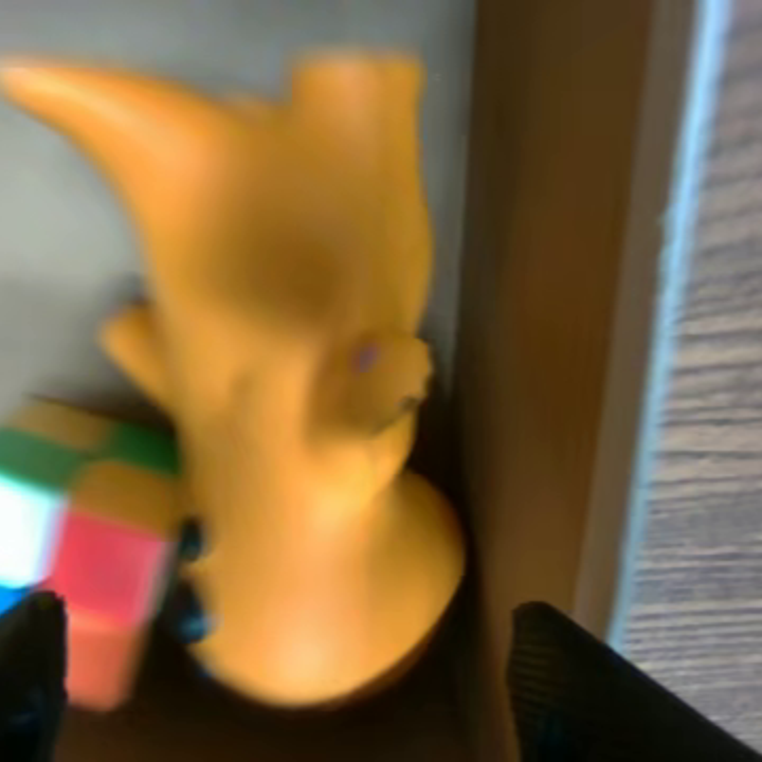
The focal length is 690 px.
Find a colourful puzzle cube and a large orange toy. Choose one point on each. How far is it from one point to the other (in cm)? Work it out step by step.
Colourful puzzle cube: pixel (49, 506), depth ≈ 14.7 cm
Large orange toy: pixel (271, 191), depth ≈ 12.1 cm
Gap across the image ≈ 7.7 cm
Depth gap = 14.7 - 12.1 = 2.6 cm
Total distance = √(gap across the image² + depth gap²) = √(7.7² + 2.6²) = 8.1 cm
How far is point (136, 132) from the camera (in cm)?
11.4
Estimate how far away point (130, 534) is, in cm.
14.8
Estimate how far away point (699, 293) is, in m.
0.18
